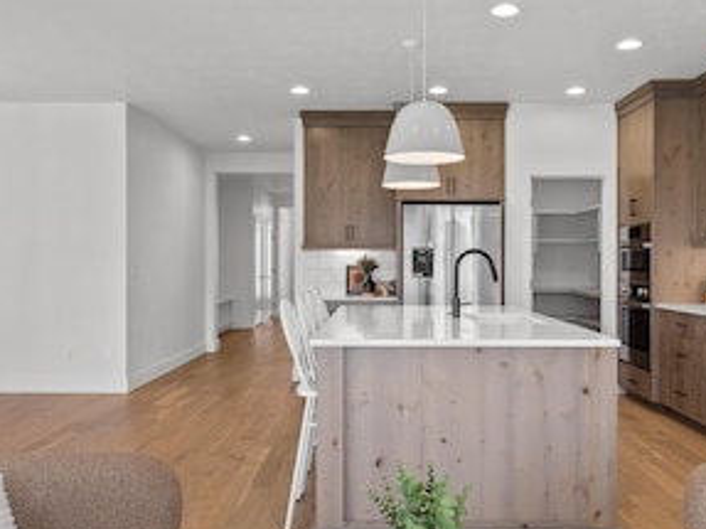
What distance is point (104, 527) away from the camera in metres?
1.56

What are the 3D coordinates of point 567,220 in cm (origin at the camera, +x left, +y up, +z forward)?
(-201, 41, 646)

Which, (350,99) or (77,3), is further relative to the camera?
(350,99)

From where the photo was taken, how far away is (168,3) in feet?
13.0

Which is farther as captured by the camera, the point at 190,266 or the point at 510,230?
the point at 190,266

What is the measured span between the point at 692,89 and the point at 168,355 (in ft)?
18.5

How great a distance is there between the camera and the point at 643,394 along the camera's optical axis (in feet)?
18.9

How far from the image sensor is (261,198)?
1262 cm

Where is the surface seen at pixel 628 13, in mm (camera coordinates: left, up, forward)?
(-1616, 1466, 4020)

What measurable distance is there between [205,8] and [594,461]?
3.15m

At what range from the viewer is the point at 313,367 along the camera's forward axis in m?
3.28

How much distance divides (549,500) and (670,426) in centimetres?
261

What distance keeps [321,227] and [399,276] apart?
89 cm

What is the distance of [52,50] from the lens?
193 inches

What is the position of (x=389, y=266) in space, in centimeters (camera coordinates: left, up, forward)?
(-42, -2, 758)

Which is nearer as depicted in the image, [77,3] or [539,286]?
[77,3]

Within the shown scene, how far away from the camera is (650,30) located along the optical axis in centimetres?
432

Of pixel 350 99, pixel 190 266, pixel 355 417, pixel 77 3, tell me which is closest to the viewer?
pixel 355 417

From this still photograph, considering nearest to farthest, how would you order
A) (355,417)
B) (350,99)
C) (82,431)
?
(355,417) → (82,431) → (350,99)

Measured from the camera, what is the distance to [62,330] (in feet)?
21.1

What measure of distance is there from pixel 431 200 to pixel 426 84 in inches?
42.6

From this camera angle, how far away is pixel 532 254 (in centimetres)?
637

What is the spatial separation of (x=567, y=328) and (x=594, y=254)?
10.7 feet
